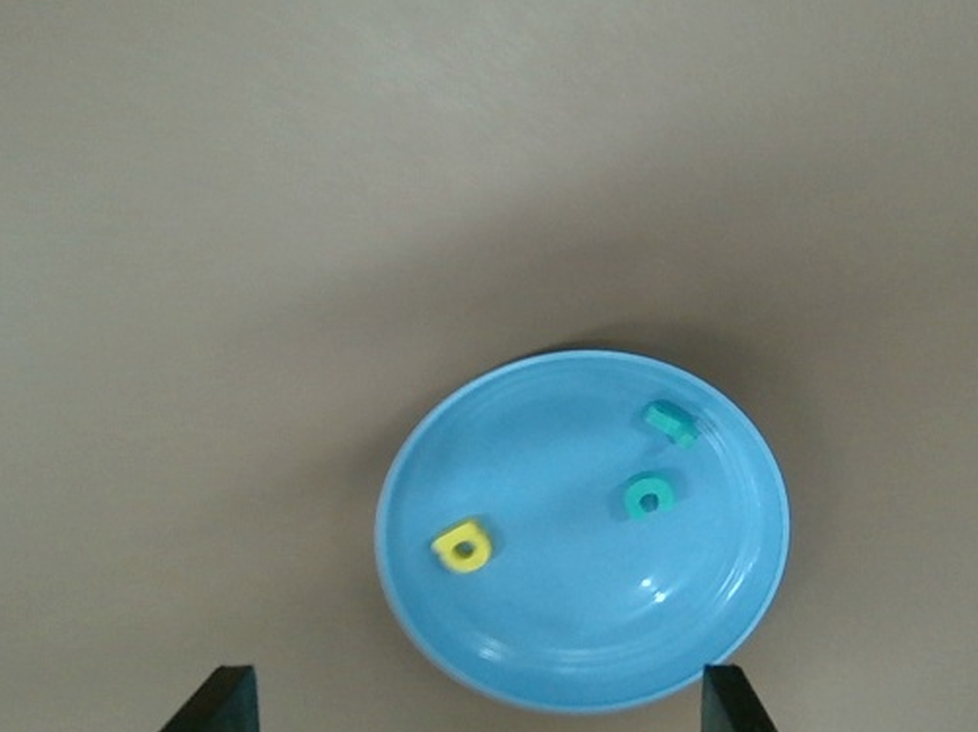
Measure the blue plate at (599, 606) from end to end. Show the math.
Physical size ≈ 19.8 cm
Endpoints: (376, 531), (788, 531)
Size in the image = 788 - 376 = 412 px
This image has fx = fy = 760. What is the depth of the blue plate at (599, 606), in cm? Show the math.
Depth = focal length * physical size / size in the image = 760 * 19.8 / 412 = 36.5 cm
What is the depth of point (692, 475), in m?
0.374
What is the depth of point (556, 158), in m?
0.328
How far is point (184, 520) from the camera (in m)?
0.381
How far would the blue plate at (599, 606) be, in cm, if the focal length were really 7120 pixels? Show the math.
Depth = focal length * physical size / size in the image = 7120 * 19.8 / 412 = 342.2 cm
